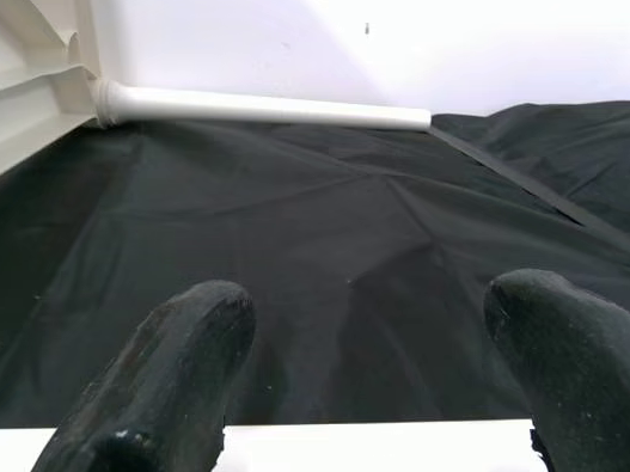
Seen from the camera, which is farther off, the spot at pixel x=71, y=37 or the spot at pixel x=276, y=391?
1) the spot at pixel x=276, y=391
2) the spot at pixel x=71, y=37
2)
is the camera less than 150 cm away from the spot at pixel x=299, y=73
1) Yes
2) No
1)
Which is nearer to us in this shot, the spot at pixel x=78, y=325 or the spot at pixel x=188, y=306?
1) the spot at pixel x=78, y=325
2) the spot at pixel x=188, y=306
2)
